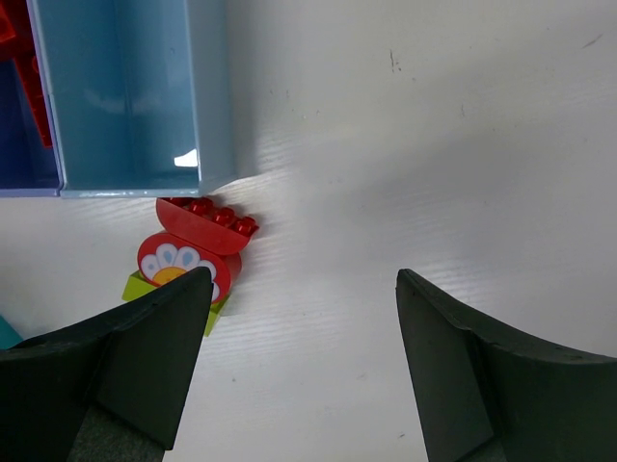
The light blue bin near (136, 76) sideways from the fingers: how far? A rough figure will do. left: 11 cm
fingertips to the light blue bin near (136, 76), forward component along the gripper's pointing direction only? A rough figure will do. 15 cm
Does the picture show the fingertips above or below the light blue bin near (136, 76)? below
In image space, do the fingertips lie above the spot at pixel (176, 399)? yes
